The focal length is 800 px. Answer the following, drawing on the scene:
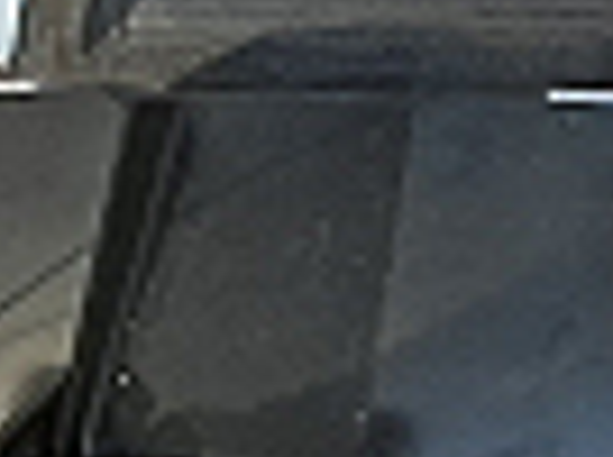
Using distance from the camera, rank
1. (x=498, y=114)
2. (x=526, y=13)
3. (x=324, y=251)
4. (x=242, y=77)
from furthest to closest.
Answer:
(x=242, y=77) > (x=526, y=13) > (x=324, y=251) > (x=498, y=114)

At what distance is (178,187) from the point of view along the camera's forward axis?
558 millimetres

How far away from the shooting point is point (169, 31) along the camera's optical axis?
84.5 cm

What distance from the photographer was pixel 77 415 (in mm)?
506

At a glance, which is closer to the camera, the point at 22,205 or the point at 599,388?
the point at 599,388

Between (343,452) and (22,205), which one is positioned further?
(22,205)

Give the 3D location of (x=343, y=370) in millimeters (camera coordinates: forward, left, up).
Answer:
(467, -22, -83)

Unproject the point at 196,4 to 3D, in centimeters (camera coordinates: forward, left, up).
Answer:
(83.6, 10.3, 22.1)

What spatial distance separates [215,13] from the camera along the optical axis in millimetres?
827

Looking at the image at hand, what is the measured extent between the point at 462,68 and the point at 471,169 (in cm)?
30.7

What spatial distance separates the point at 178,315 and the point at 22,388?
0.099m

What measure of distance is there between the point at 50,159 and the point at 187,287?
0.122 metres

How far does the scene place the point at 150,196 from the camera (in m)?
0.552

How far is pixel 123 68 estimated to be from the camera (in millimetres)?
860

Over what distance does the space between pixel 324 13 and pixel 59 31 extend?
29.1 cm

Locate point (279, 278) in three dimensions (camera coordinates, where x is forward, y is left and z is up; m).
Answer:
(0.504, 0.015, -0.031)

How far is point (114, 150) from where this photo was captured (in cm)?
53.7

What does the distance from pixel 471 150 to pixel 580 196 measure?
6.8 cm

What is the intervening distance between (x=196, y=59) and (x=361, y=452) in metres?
0.516

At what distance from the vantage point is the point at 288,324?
0.490m

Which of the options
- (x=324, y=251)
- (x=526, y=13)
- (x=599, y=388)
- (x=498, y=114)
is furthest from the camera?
(x=526, y=13)

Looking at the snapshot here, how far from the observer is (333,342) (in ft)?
1.557

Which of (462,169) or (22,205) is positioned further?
(22,205)
